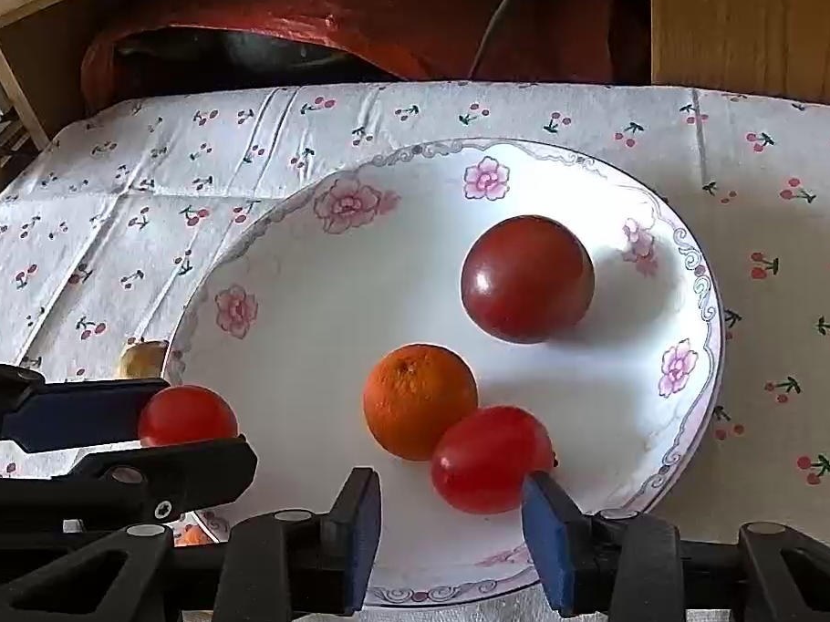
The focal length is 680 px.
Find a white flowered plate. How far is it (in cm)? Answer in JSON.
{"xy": [301, 336], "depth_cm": 24.8}
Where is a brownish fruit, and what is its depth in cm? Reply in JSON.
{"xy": [143, 359], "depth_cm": 24.1}
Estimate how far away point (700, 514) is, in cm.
18.4
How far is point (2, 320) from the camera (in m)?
0.299
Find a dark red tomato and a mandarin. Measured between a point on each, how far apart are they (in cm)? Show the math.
Dark red tomato: pixel (527, 277), depth ≈ 20.6 cm
Mandarin: pixel (420, 402), depth ≈ 19.2 cm
Gap across the image ≈ 4.9 cm
Depth gap = 20.6 - 19.2 = 1.4 cm
Total distance = √(gap across the image² + depth gap²) = √(4.9² + 1.4²) = 5.1 cm
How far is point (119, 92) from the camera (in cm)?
42.3
